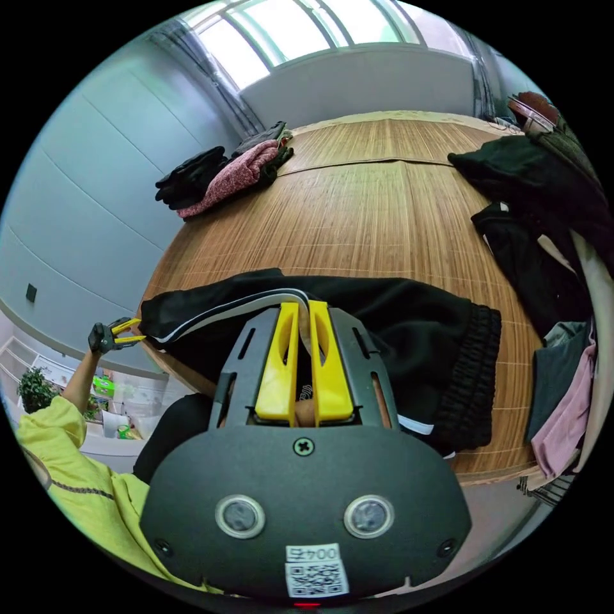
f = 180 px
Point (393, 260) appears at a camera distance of 16 in.
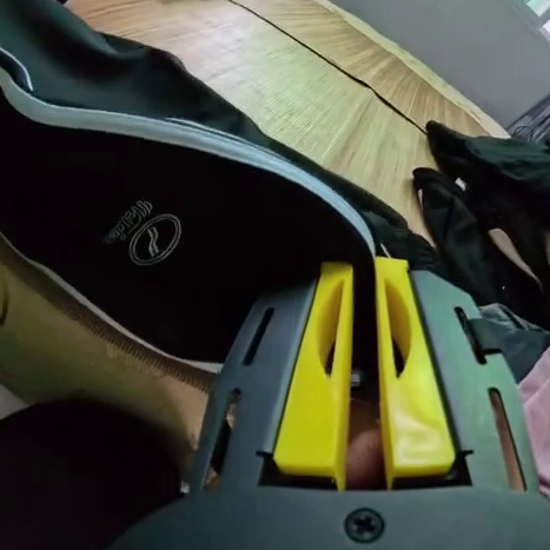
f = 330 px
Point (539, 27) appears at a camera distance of 63 in.
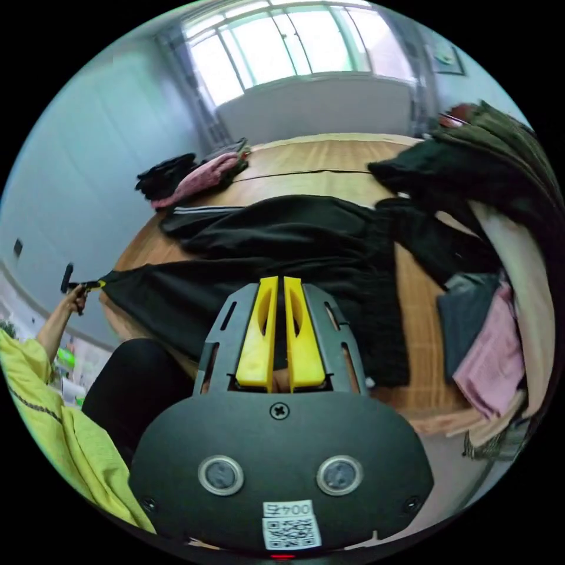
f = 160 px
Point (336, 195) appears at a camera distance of 23 in.
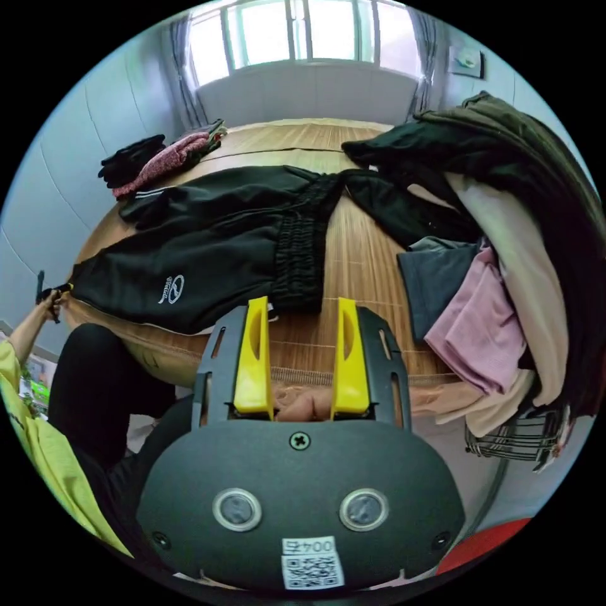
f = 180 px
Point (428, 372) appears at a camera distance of 10 in.
